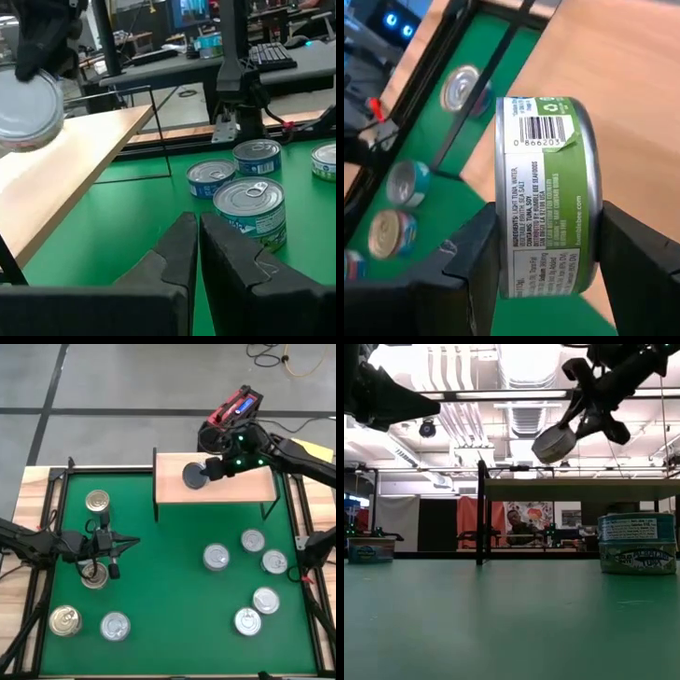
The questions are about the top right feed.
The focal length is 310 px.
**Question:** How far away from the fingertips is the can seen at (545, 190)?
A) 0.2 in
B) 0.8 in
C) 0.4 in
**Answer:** B)

